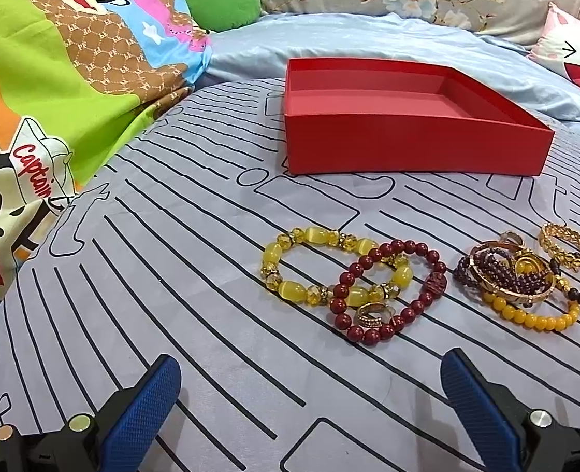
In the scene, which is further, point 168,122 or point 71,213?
point 168,122

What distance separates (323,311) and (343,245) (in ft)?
0.152

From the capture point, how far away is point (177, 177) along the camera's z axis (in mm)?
260

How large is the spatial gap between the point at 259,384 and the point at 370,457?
0.057 metres

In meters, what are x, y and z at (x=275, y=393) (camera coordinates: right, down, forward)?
(-0.007, 0.066, 0.123)

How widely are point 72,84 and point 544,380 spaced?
0.553 metres

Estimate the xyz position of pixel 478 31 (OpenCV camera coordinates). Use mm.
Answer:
(784, -903, 985)

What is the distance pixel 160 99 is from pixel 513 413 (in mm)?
531

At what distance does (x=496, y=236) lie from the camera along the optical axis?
18.3 centimetres

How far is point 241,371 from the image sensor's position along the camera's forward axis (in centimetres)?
13.2

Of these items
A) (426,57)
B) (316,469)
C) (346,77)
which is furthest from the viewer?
(426,57)

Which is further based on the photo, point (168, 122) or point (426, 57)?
point (426, 57)

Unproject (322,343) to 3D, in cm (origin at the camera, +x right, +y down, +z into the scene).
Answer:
(1.5, 4.9, 14.0)

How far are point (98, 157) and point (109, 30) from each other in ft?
0.798

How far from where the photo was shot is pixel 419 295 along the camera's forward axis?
152mm

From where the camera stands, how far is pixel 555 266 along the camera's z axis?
0.147 meters

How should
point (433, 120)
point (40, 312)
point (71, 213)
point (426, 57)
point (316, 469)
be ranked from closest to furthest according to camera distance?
1. point (316, 469)
2. point (40, 312)
3. point (433, 120)
4. point (71, 213)
5. point (426, 57)

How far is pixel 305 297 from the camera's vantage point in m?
0.158

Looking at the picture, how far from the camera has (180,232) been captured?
20.5cm

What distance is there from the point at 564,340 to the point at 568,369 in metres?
0.018

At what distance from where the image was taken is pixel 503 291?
13.2 cm

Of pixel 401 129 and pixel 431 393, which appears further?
pixel 401 129

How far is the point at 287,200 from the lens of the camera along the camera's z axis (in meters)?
0.222
